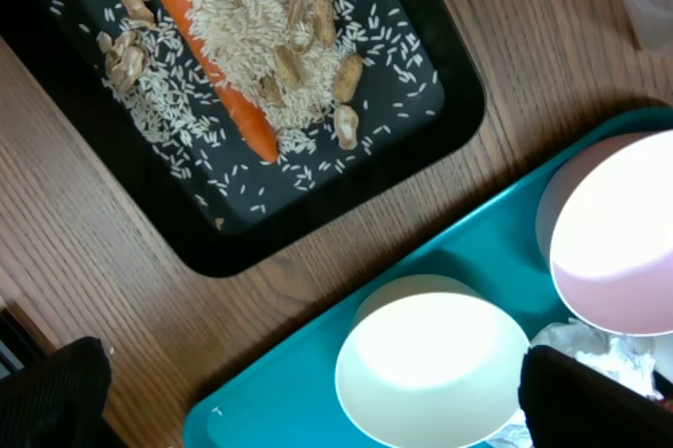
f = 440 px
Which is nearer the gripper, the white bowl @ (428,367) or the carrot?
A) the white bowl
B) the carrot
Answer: B) the carrot
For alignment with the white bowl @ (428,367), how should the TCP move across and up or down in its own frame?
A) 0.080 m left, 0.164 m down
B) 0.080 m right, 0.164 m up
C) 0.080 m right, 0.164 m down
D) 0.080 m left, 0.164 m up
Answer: C) 0.080 m right, 0.164 m down
